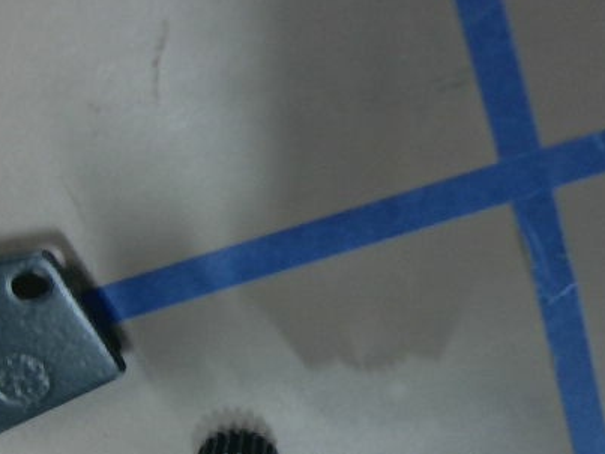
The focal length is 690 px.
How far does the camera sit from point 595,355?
0.570 feet

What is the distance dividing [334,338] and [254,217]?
37 mm

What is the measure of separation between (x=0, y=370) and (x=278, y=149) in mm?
80

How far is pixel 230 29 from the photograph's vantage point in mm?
150

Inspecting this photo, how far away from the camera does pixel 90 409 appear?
17.8cm

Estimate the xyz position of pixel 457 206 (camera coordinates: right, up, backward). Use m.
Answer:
(0.036, 0.005, -0.161)

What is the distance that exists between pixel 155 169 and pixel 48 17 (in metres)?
0.038

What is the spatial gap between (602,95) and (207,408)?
12.1 centimetres

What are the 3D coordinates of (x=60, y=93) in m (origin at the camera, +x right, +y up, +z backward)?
(-0.052, 0.029, -0.154)

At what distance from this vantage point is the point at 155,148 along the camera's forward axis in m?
0.157

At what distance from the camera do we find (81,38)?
0.150 meters

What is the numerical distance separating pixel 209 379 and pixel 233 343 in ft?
0.039

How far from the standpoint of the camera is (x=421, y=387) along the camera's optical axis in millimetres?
176

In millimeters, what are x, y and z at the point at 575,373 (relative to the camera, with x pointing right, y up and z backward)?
(71, -38, -175)

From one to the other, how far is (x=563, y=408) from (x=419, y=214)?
0.067 metres

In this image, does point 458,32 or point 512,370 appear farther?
point 512,370

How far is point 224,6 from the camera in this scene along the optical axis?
148 millimetres

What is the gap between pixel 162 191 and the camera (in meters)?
0.160

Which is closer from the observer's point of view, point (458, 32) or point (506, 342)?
point (458, 32)

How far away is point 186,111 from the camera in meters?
0.155
